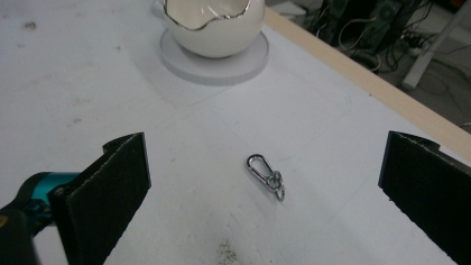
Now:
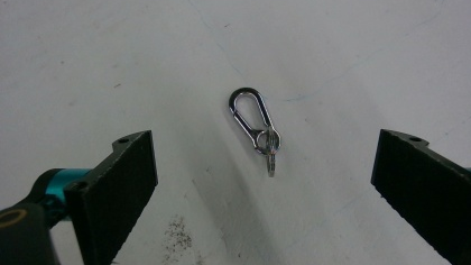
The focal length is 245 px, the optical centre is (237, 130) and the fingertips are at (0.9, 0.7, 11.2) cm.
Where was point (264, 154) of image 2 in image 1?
[274, 190]
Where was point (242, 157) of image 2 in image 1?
[260, 196]
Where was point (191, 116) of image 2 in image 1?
[223, 174]
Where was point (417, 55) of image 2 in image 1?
[346, 131]
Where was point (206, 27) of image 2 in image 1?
[225, 124]
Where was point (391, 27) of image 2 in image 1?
[328, 118]
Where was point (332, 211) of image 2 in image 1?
[323, 223]
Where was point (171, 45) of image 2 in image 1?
[204, 135]
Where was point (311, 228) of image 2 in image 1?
[313, 236]
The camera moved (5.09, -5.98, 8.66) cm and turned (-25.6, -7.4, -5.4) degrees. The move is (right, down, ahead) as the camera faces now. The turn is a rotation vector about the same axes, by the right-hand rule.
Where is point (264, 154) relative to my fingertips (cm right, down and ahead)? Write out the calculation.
Match in image 1: (274, 190)
Lens distortion: small
Without the rotation = (274, 190) rotated by (25.6, 7.4, 5.4) degrees = (306, 84)
Parallax in y = 84 - 154 = -70 px
Pixels from centre = 84 - 130 = -46 px
Depth = (focal length * move down - pixels from centre * move ahead) / parallax = (245 * (-5.98) - (-46) * 8.66) / (-70) = (-1465.1 - (-398.36)) / (-70) = -1066.74 / (-70) = 15.2 cm
Right of the camera = (x - centre x) * depth / focal length = (264 - 237) * 15.2 / 245 = 1.7 cm
Down from the camera = (y - centre y) * depth / focal length = (154 - 130) * 15.2 / 245 = 1.5 cm
Offset = (right, down, depth) - fingertips = (1.7, 1.5, 15.2) - (0.9, 0.7, 11.2) = (0.8, 0.8, 4.0) cm
Between the fingers? no
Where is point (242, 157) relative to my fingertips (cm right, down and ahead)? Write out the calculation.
Match in image 1: (260, 196)
Lens distortion: small
Without the rotation = (260, 196) rotated by (25.6, 7.4, 5.4) degrees = (291, 88)
Parallax in y = 88 - 157 = -69 px
Pixels from centre = 88 - 130 = -42 px
Depth = (focal length * move down - pixels from centre * move ahead) / parallax = (245 * (-5.98) - (-42) * 8.66) / (-69) = (-1465.1 - (-363.72)) / (-69) = -1101.38 / (-69) = 16.0 cm
Right of the camera = (x - centre x) * depth / focal length = (242 - 237) * 16.0 / 245 = 0.3 cm
Down from the camera = (y - centre y) * depth / focal length = (157 - 130) * 16.0 / 245 = 1.8 cm
Offset = (right, down, depth) - fingertips = (0.3, 1.8, 16.0) - (0.9, 0.7, 11.2) = (-0.6, 1.1, 4.8) cm
Between the fingers? no
